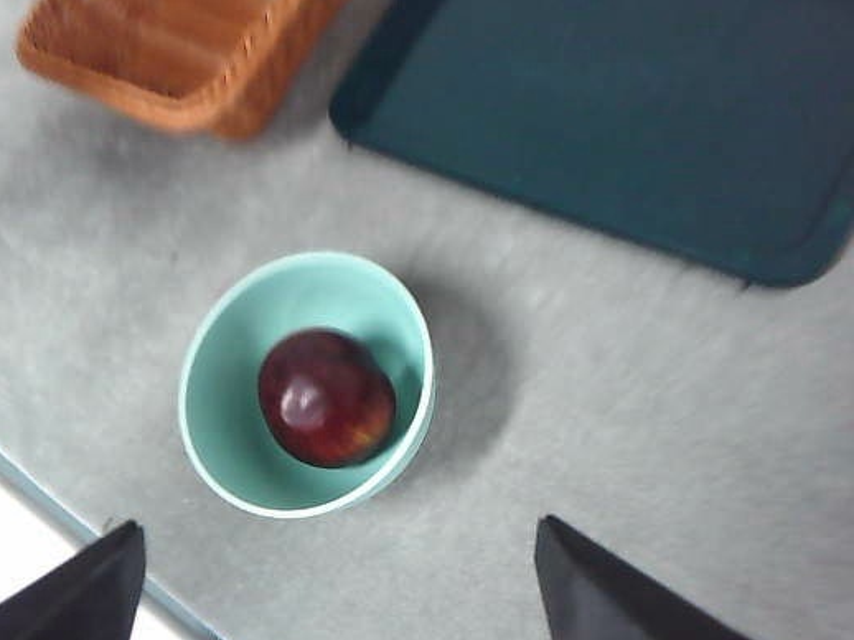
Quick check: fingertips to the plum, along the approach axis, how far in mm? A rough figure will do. 181
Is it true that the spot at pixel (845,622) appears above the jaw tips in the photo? no
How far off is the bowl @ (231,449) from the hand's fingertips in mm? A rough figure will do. 234
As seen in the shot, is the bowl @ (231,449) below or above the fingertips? above
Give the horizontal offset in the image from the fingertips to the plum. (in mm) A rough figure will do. left 7
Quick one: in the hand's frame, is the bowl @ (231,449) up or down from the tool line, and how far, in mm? down 93
